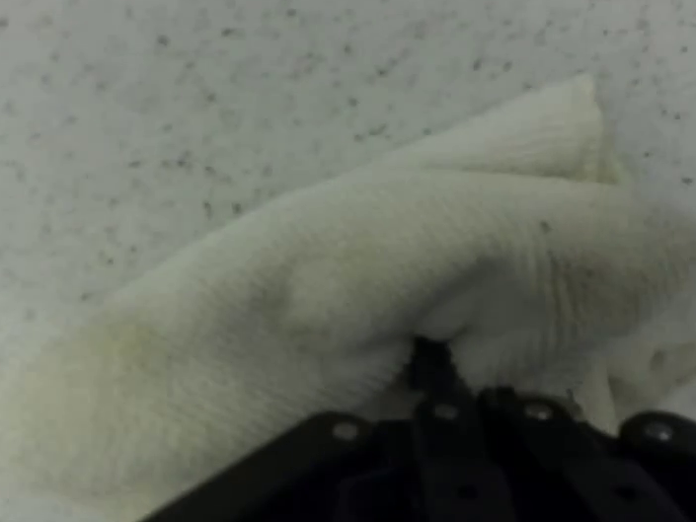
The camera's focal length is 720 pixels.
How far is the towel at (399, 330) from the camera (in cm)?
15.9
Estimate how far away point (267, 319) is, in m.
0.152
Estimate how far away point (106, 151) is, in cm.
14.2
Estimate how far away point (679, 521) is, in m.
0.092
